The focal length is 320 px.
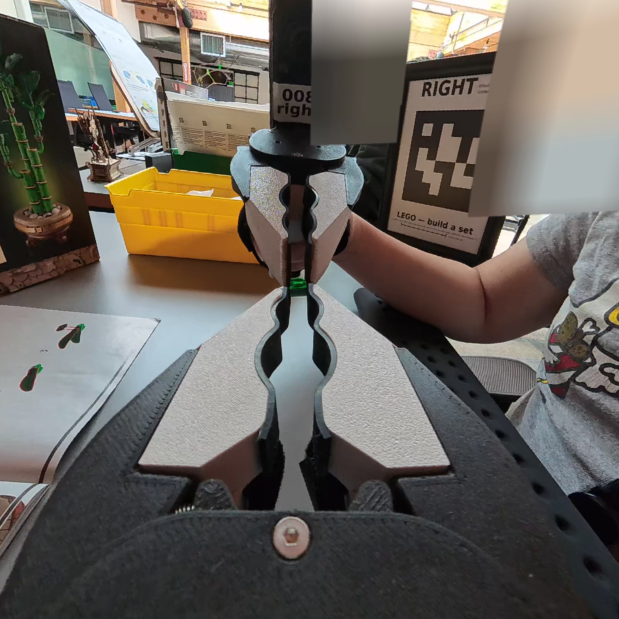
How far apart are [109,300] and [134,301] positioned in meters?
0.03

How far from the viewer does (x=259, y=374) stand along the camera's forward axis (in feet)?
0.28

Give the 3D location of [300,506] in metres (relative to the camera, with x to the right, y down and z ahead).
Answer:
(-0.006, 0.126, 0.197)

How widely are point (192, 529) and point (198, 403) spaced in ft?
0.10

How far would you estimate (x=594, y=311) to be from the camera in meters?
0.26

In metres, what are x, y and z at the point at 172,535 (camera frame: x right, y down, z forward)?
(-0.022, 0.036, 0.049)

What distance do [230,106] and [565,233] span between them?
672 mm

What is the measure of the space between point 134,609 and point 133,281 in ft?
1.46

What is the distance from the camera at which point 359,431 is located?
0.232ft

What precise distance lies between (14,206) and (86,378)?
9.27 inches

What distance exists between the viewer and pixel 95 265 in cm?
44.8

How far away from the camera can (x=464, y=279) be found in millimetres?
376

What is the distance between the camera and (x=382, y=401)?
78 millimetres

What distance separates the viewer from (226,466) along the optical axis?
65mm

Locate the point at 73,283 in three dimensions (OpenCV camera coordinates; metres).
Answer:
(-0.303, -0.033, 0.398)

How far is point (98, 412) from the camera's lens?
23.7cm

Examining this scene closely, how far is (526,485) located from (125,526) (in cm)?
7.4

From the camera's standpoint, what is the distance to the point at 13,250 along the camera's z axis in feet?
1.16
